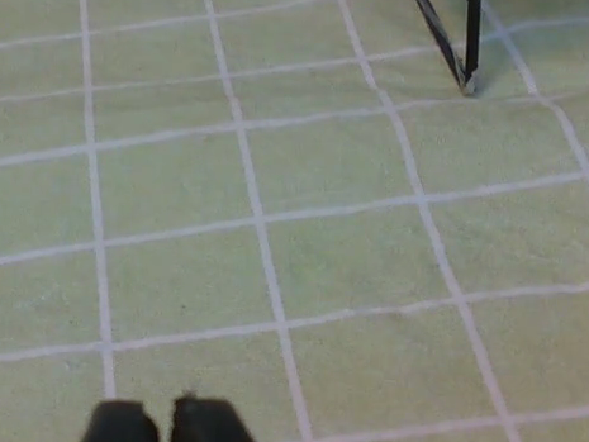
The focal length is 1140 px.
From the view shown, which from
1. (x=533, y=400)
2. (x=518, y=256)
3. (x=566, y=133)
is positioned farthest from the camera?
(x=566, y=133)

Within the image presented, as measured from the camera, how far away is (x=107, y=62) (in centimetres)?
41.2

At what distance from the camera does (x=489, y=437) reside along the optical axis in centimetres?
29.0

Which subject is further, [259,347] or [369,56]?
[369,56]

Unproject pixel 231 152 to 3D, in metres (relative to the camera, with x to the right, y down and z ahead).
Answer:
(-0.020, -0.022, 0.372)

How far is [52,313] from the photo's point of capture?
32.0cm

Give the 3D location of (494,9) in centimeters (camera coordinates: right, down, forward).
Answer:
(7.2, -7.7, 42.8)

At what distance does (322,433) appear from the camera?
0.951 feet

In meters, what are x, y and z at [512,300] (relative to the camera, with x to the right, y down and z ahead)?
(0.058, 0.022, 0.323)

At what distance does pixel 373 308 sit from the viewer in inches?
12.63

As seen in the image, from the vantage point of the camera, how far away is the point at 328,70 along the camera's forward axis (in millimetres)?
404

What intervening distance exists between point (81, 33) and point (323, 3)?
0.092 meters

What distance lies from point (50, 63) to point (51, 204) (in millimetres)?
79

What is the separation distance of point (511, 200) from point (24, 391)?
0.506ft

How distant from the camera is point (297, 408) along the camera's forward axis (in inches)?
11.62

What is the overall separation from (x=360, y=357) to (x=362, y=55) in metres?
0.140

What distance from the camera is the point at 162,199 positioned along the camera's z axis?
35.5 centimetres

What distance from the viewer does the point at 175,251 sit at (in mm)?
337

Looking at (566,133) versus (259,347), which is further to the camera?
(566,133)

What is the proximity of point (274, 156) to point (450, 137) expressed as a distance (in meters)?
0.056

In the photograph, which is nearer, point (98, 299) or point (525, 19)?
point (98, 299)

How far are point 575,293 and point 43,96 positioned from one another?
0.190 metres

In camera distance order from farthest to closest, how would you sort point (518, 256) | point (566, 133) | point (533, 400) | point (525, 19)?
point (525, 19), point (566, 133), point (518, 256), point (533, 400)
